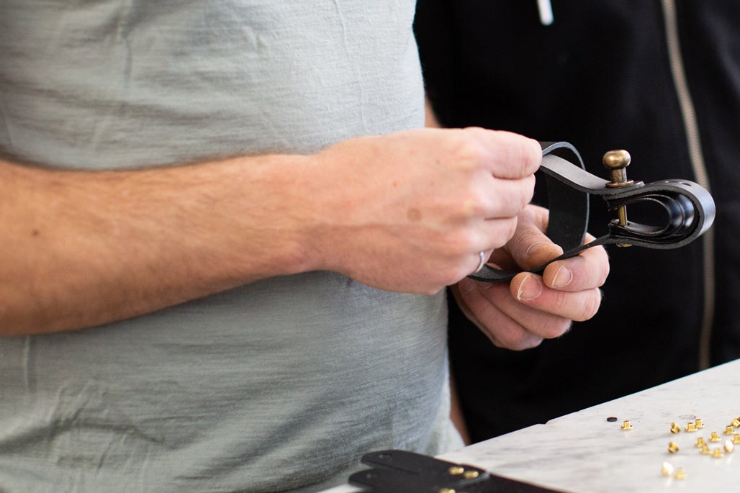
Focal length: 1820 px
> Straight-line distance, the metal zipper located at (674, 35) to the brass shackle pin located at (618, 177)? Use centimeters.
36.1 centimeters.
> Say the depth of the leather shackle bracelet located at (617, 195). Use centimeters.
118.0 centimeters.
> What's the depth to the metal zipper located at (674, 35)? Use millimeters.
1520 millimeters.
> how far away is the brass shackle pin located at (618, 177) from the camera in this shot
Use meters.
1.184 meters.
